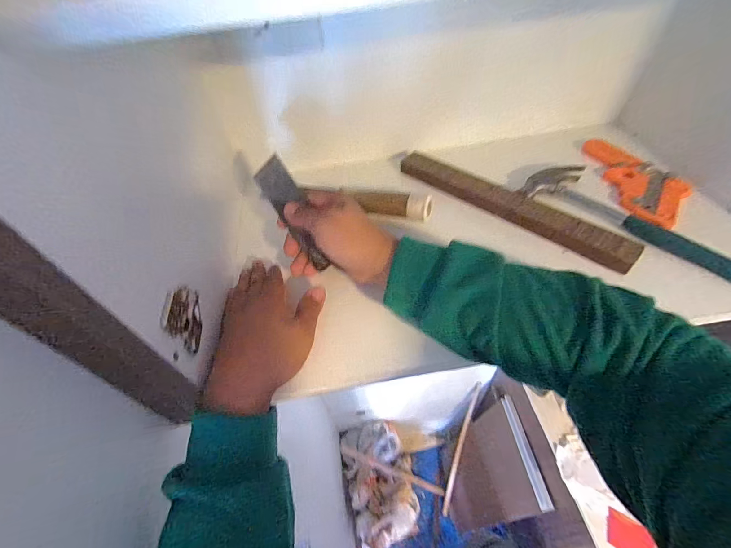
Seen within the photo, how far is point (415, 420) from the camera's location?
1767 mm

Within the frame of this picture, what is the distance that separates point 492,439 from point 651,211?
3.944 ft

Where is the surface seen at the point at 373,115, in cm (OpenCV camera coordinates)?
(1.2, -23.7, 51.9)

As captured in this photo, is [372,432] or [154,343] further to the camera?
[372,432]

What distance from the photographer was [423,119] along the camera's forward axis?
0.529 meters

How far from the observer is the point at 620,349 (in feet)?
0.814

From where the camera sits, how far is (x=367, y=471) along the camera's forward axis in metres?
1.477

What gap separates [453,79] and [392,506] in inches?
63.02

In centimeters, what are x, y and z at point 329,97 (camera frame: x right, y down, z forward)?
(-4.9, -24.5, 48.0)

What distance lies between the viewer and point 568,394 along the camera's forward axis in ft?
0.907

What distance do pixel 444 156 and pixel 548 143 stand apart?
15.8cm

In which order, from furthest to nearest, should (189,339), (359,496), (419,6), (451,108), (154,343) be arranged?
(359,496) → (451,108) → (419,6) → (189,339) → (154,343)

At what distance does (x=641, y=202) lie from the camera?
0.426 m

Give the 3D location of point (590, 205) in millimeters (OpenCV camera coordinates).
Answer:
(282, -86, 434)

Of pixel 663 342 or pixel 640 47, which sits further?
pixel 640 47

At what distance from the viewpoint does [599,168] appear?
48.7 cm

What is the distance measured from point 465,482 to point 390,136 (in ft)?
5.093

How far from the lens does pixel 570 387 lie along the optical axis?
0.272 m

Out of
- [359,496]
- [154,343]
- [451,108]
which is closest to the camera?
[154,343]

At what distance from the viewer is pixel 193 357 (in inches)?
11.33

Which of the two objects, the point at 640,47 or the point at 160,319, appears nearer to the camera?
the point at 160,319

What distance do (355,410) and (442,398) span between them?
0.486 m

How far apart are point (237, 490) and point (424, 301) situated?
0.748 feet
